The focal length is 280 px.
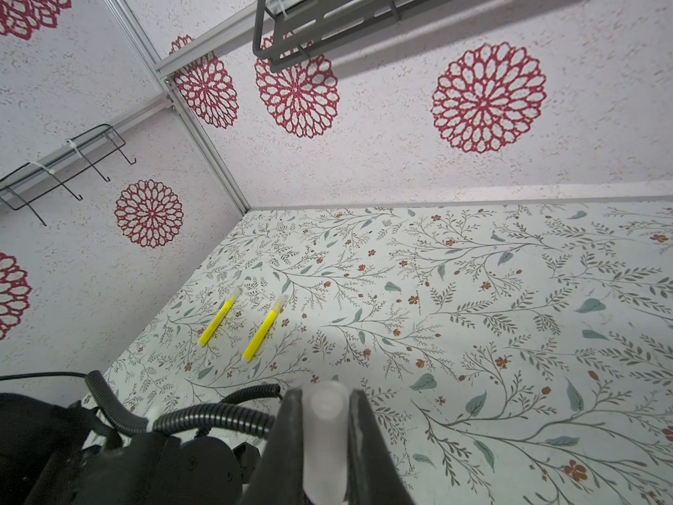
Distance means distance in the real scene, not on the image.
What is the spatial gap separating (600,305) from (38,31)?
106.9 centimetres

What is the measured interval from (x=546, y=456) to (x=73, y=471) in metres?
0.387

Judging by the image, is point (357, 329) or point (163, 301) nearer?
point (357, 329)

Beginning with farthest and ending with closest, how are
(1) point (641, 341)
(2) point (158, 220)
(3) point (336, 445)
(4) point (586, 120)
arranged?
(2) point (158, 220), (4) point (586, 120), (1) point (641, 341), (3) point (336, 445)

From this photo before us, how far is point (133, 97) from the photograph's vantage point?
68.9 centimetres

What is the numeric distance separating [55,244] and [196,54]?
1.640ft

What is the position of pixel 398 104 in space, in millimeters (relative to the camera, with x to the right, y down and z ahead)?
(119, -268, 543)

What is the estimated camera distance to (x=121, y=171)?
2.221ft

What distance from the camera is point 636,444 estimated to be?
0.903ft

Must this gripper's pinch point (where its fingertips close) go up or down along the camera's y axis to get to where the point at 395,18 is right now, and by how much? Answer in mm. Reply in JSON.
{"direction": "up", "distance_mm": 336}

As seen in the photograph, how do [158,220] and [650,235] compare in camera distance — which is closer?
[650,235]

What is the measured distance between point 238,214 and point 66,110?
0.491 metres

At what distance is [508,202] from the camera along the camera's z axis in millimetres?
537

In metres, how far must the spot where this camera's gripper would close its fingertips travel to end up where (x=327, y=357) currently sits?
0.368

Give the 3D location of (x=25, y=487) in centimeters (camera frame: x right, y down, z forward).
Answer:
(-17.4, 12.3, 15.4)

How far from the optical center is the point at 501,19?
40.4 centimetres

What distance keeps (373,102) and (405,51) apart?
101 millimetres

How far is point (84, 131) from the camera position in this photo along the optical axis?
2.015 feet

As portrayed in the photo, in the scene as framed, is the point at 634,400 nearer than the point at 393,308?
Yes

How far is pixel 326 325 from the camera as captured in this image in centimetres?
49.2

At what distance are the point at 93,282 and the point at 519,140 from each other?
943 millimetres

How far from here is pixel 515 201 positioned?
1.742 ft

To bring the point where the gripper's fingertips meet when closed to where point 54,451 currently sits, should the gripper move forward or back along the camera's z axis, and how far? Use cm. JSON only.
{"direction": "forward", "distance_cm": 7.6}

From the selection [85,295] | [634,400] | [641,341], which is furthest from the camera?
[85,295]

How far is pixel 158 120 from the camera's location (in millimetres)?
738

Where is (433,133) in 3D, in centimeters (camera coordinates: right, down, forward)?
(18.8, -21.8, 55.2)

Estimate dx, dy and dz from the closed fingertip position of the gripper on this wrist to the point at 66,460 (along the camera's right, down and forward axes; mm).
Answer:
(-163, 73, 76)
